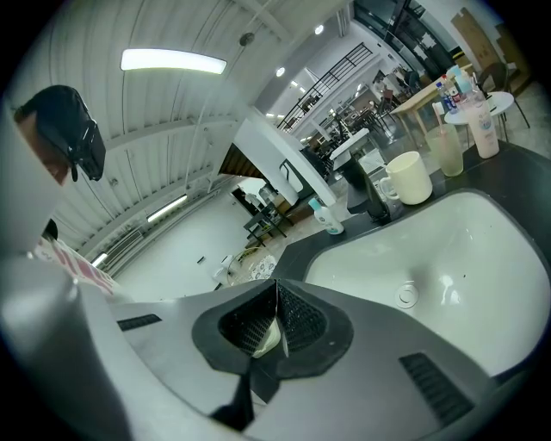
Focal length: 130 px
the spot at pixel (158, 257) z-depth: 9.3 ft
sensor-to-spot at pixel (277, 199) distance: 10.4 ft
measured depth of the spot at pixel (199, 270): 11.1 ft
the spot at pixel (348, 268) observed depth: 0.9 ft
